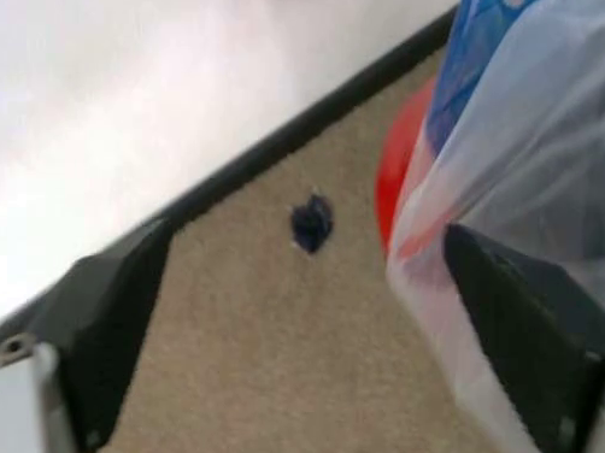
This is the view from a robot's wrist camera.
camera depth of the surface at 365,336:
19.1in
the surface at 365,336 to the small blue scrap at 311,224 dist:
5.1in
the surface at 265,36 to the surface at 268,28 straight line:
0.3in
